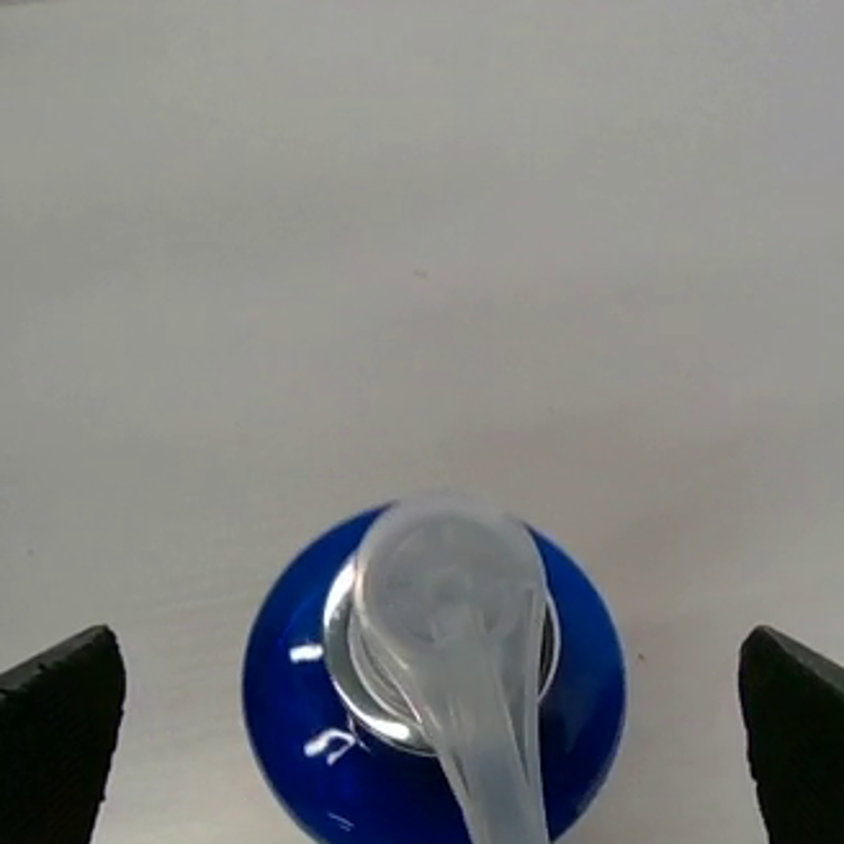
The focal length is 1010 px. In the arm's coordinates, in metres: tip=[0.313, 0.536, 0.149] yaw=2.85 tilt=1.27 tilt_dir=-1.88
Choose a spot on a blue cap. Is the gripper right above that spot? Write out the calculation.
Blue cap: pixel (433, 690)
Spot straight below the gripper: (427, 654)
Gap right in the picture ≈ -0.002 m
Gap up in the picture ≈ -0.015 m
Picture right, in the arm's axes = (cos(yaw), sin(yaw)) = (cos(2.85), sin(2.85)) = (-0.958, 0.287)
Picture up, in the arm's axes = (-sin(yaw), cos(yaw)) = (-0.287, -0.958)
Move = gap right · picture right + gap up · picture up = -0.002 · (-0.958, 0.287) + (-0.015) · (-0.287, -0.958) = (0.006, 0.014) m
New position = tip + move = (0.313, 0.536) + (0.006, 0.014) = (0.319, 0.550) m
Distance to move = √(0.006² + 0.014²) = 0.015 m
Lined up (within 0.02 m)? 0.015 < 0.02, so yes
